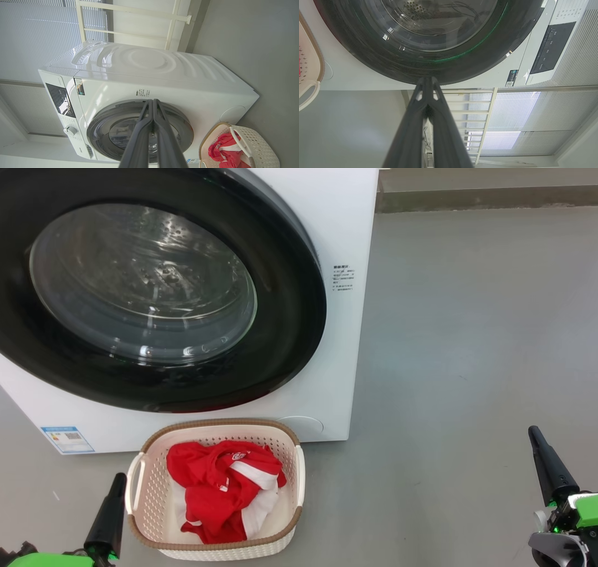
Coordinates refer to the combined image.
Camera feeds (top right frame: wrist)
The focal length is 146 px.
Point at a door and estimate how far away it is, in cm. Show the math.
Pixel: (520, 12)
Endpoints: (322, 18), (534, 18)
Size in the image = 534 - 322 = 212 px
True size ~ 46.4 cm
Depth = focal length * true size / size in the image = 146 * 46.4 / 212 = 32.0 cm
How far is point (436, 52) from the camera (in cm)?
41.7
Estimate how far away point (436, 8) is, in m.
0.375
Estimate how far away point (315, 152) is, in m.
0.578
